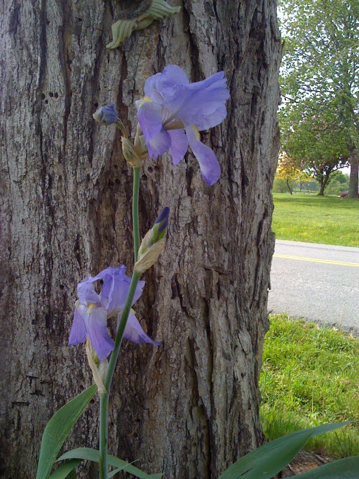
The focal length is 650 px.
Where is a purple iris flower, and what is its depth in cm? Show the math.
Location: (182, 116)
Endpoints: (169, 64), (207, 183)
Size in pixels = √((207 − 169)² + (183 − 64)²) = 125 px
Physical size ≈ 11.5 cm
Distance = focal length × physical size ÷ size in pixels = 650 × 11.5 ÷ 125 = 59.8 cm
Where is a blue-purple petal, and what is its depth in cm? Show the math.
Location: (203, 157)
Endpoints: (189, 127), (216, 181)
Size in pixels = √((216 − 189)² + (181 − 127)²) = 60 px
Physical size ≈ 5.6 cm
Distance = focal length × physical size ÷ size in pixels = 650 × 5.6 ÷ 60 = 60.7 cm
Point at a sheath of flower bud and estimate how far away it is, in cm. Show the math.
Location: (152, 243)
Endpoints: (139, 273), (168, 208)
Size in pixels = √((168 − 139)² + (273 − 208)²) = 71 px
Physical size ≈ 6.4 cm
Distance = focal length × physical size ÷ size in pixels = 650 × 6.4 ÷ 71 = 58.6 cm
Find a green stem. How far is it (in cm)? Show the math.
Location: (120, 331)
Endpoints: (107, 391), (136, 272)
Size in pixels = √((136 − 107)² + (391 − 272)²) = 122 px
Physical size ≈ 11.7 cm
Distance = focal length × physical size ÷ size in pixels = 650 × 11.7 ÷ 122 = 62.3 cm
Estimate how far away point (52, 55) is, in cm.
84.5
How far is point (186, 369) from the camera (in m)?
0.899
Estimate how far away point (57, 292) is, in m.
0.891
